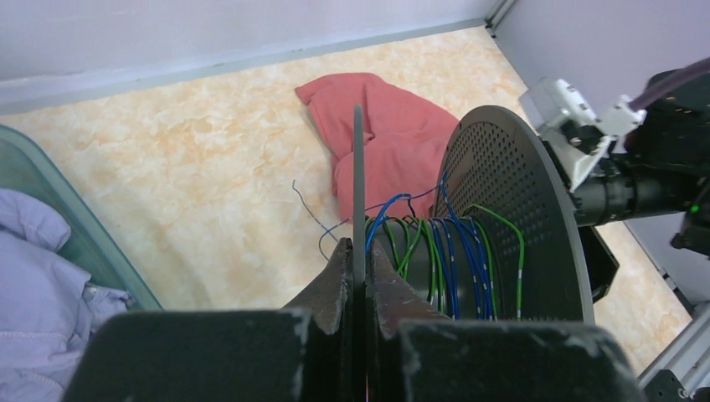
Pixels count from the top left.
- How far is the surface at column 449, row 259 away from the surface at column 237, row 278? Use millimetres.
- 352 millimetres
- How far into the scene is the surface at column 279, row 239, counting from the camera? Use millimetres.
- 483 millimetres
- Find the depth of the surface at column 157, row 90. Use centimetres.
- 51.5 centimetres
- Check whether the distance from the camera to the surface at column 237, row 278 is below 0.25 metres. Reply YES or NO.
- NO
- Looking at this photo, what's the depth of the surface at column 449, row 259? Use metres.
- 0.162 metres
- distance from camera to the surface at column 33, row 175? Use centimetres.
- 37.1 centimetres
